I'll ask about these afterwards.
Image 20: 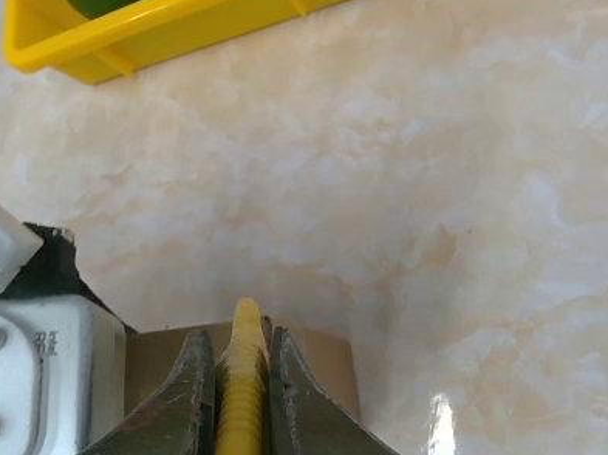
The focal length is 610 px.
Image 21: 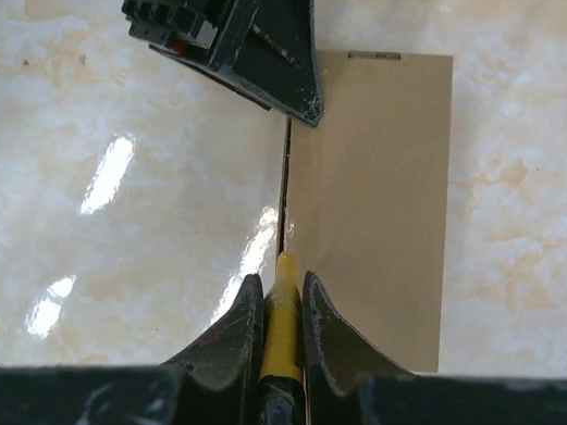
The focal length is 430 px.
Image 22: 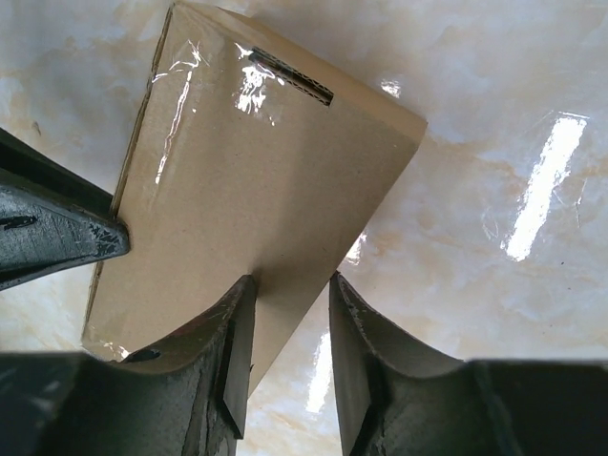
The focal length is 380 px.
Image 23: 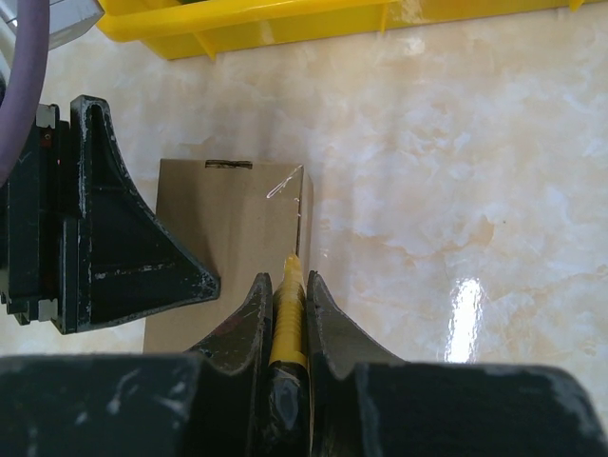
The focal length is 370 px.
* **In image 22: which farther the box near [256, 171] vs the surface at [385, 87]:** the surface at [385, 87]
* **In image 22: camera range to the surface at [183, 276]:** 160 mm
